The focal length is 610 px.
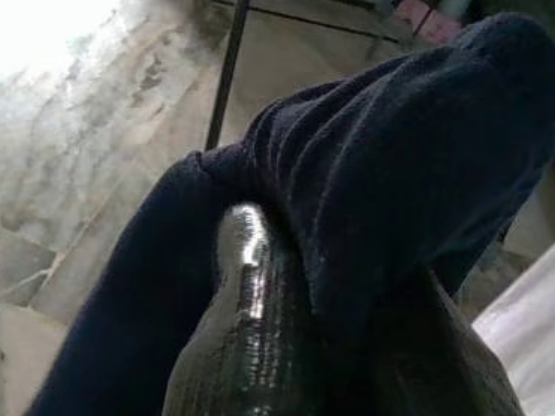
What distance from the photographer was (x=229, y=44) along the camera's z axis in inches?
30.81

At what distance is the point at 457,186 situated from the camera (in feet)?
0.214

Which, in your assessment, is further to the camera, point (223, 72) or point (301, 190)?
point (223, 72)

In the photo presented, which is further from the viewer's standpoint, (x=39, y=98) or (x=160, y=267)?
(x=39, y=98)

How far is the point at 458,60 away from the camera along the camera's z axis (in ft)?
0.227

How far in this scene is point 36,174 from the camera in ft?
2.942

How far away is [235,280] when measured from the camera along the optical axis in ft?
0.213

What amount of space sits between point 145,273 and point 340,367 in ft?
0.193

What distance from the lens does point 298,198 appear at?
0.073m

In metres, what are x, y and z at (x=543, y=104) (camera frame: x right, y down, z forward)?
(0.029, -0.011, 0.066)

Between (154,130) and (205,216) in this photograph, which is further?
(154,130)

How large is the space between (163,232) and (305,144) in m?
0.045

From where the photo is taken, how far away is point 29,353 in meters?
0.740

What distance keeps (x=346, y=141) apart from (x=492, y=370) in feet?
0.092

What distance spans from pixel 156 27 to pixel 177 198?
3.801 ft

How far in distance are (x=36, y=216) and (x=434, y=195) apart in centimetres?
86.8

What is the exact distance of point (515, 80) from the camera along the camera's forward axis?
7.0 centimetres

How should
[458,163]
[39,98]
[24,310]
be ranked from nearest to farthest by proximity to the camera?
1. [458,163]
2. [24,310]
3. [39,98]

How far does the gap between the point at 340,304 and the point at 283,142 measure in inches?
1.06

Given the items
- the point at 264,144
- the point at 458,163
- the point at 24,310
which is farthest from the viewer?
the point at 24,310

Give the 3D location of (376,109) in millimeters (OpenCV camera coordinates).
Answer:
(11, -11, 66)

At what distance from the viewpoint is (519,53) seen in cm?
7.2

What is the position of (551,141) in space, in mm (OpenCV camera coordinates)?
(31, -8, 70)
